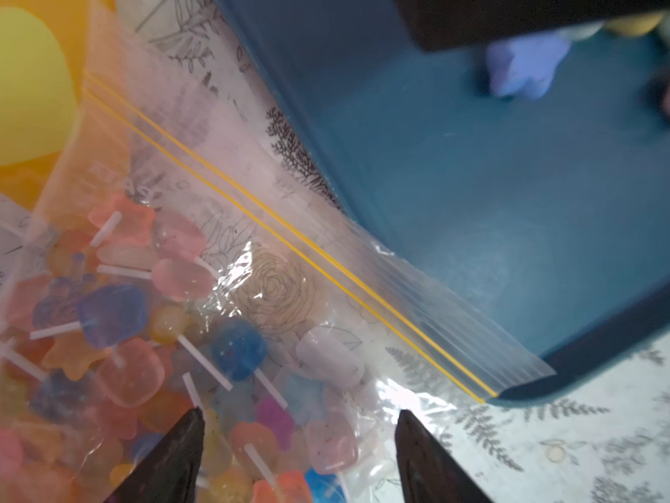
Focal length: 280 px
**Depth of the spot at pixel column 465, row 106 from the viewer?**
0.113m

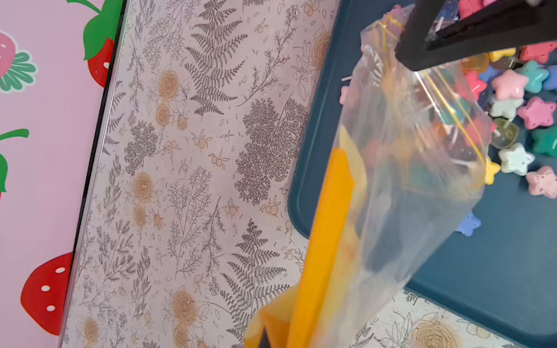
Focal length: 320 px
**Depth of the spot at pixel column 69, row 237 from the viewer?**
0.578m

